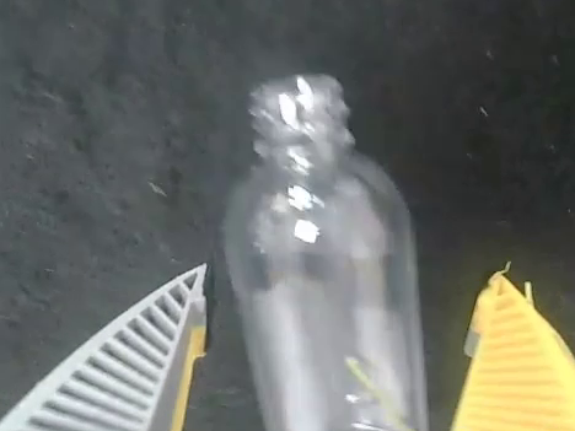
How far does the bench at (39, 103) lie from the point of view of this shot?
Around 144 mm.
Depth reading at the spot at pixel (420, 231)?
The depth is 152 mm.
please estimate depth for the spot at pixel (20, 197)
Roughly 154 mm.
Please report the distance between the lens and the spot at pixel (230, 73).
The camera is 139 mm from the spot at pixel (230, 73).
